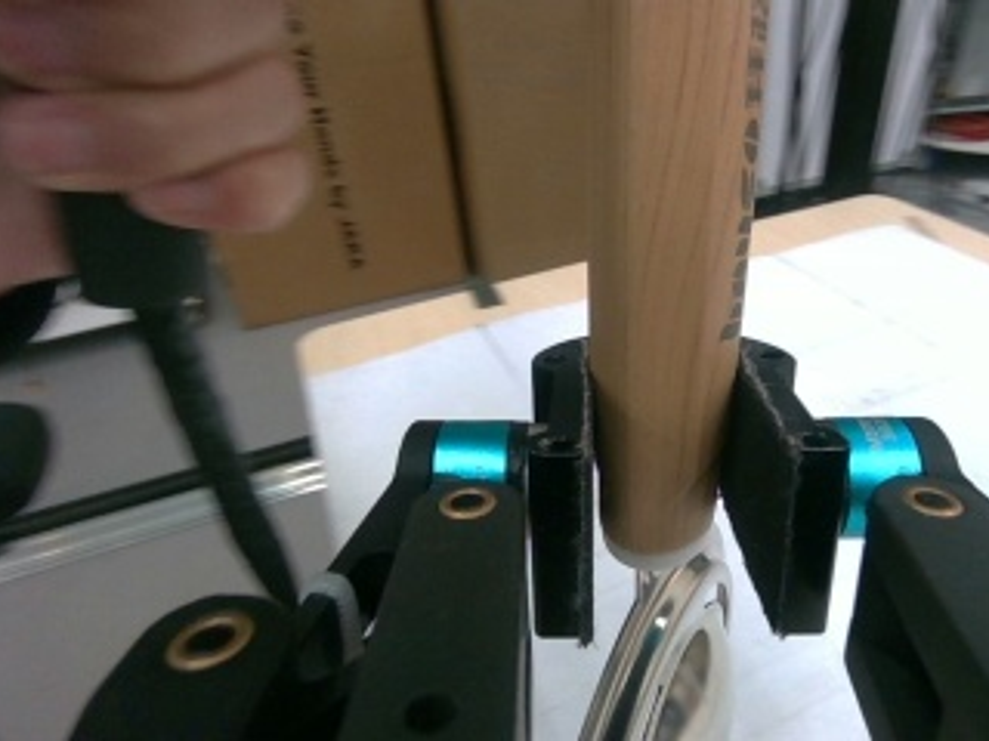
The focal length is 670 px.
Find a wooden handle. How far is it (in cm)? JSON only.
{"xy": [684, 44], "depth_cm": 7.6}
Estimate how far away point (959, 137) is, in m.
2.59
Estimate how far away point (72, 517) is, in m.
1.28
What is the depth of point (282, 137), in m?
0.14
